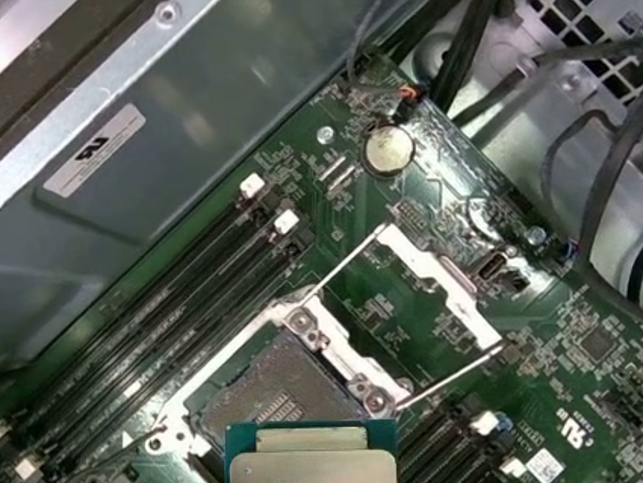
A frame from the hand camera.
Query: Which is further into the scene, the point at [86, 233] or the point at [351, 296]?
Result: The point at [351, 296]
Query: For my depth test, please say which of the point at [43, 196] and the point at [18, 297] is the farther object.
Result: The point at [18, 297]
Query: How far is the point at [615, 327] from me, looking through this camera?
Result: 26.4 cm
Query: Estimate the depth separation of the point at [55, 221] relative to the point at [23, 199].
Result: 2.5 cm
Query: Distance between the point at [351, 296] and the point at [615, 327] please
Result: 11.5 cm
